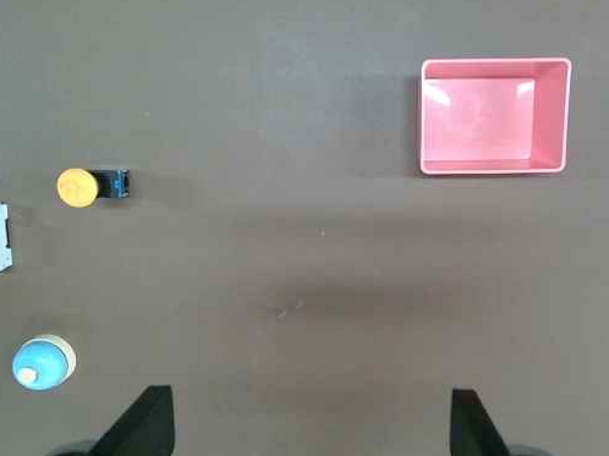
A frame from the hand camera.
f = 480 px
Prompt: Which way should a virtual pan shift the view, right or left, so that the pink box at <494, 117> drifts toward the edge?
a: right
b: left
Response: b

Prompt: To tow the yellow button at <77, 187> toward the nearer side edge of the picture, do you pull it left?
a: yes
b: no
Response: a

